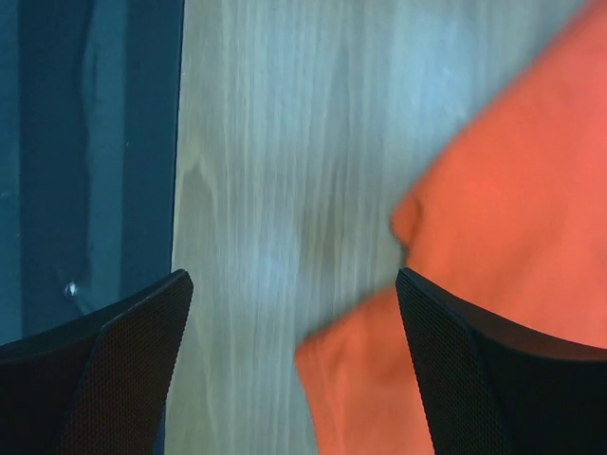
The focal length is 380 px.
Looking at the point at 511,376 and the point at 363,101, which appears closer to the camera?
the point at 511,376

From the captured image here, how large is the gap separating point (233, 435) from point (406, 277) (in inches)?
8.23

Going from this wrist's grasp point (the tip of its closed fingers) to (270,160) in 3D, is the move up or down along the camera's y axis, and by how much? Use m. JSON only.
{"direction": "up", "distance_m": 0.065}

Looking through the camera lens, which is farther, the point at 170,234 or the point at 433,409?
the point at 170,234

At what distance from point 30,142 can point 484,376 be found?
1.061 feet

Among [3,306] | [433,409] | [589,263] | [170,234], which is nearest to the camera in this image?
[433,409]

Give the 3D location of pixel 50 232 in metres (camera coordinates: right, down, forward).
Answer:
(-0.191, 0.002, 0.279)

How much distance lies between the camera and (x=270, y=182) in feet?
0.82

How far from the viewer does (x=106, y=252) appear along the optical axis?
0.27 metres

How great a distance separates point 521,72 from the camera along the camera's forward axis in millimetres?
217

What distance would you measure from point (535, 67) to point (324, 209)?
0.15 metres

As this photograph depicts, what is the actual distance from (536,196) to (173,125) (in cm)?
23.0

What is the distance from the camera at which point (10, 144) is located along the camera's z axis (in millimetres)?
275

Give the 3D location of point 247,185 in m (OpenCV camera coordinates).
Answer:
(-0.039, -0.030, 0.252)

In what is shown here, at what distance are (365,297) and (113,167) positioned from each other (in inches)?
7.79

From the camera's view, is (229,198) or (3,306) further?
(3,306)

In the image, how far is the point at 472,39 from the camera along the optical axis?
22.0 cm

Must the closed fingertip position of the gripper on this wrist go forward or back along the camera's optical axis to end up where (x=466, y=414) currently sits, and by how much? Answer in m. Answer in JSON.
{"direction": "back", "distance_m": 0.063}

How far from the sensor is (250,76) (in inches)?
9.60

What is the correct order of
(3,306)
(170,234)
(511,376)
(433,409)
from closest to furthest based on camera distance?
1. (511,376)
2. (433,409)
3. (170,234)
4. (3,306)

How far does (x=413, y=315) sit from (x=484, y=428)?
53mm

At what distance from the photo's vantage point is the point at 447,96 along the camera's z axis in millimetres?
226

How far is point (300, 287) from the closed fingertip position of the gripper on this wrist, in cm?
10.6

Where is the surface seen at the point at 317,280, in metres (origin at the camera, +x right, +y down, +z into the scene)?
(0.008, 0.033, 0.251)

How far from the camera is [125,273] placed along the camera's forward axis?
0.896ft

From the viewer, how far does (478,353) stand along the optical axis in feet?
0.26

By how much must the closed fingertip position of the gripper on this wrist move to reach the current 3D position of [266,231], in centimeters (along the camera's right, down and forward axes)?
(-2.1, -1.8, 10.4)
